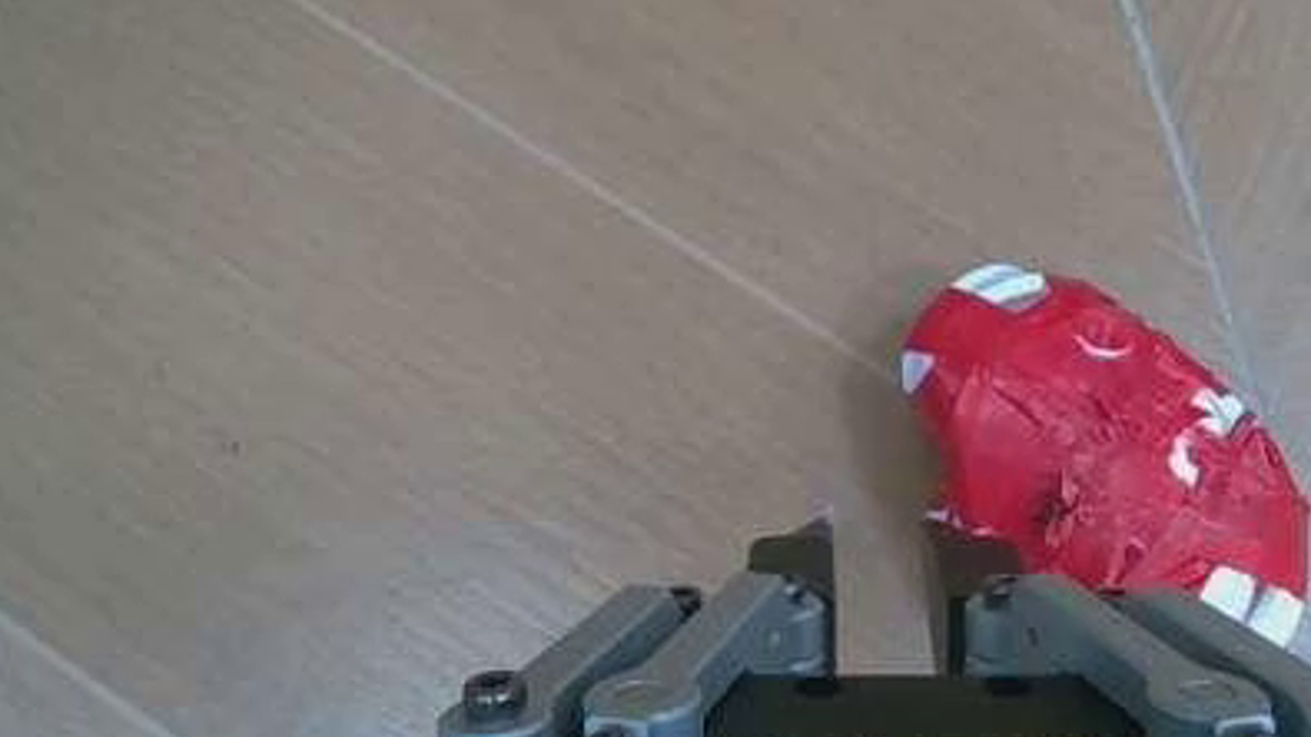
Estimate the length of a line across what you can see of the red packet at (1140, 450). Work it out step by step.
Real size: about 8.5 cm
Edge pixels: (899, 378), (1306, 501)
Size in pixels = sqrt((1306 - 899)^2 + (501 - 378)^2) = 425 px
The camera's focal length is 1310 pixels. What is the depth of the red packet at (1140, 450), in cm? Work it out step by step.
Distance = focal length * real size / size in pixels = 1310 * 8.5 / 425 = 26.2 cm
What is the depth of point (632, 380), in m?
0.28
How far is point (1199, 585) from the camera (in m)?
0.25
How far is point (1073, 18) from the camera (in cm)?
32.2
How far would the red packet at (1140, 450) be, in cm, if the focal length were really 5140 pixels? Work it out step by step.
Distance = focal length * real size / size in pixels = 5140 * 8.5 / 425 = 102.8 cm
